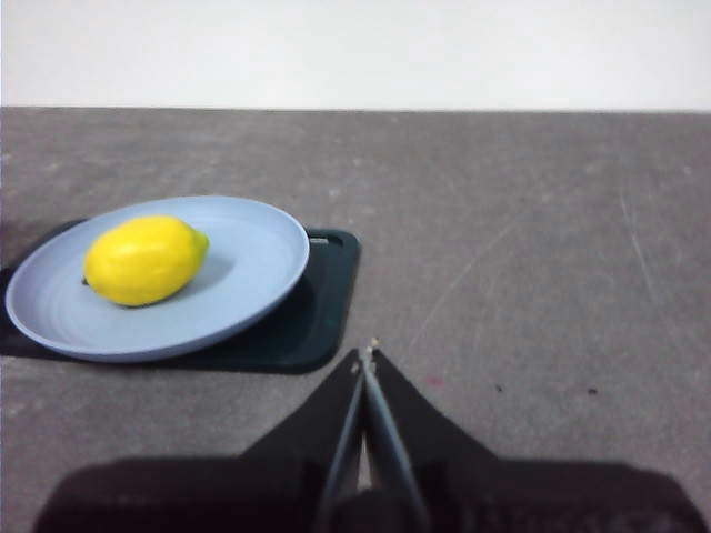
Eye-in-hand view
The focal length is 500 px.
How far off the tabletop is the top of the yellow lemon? Approximately 6.1 cm
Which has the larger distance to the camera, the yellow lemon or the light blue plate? The light blue plate
